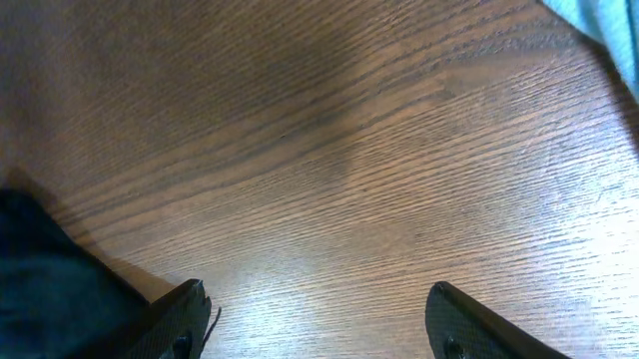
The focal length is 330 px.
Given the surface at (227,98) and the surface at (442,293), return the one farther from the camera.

surface at (227,98)

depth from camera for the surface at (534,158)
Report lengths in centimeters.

12.3

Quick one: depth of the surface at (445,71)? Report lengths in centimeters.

12.3

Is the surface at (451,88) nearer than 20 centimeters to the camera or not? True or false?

True

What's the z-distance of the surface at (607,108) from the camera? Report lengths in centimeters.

11.1

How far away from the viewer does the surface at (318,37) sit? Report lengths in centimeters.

13.3

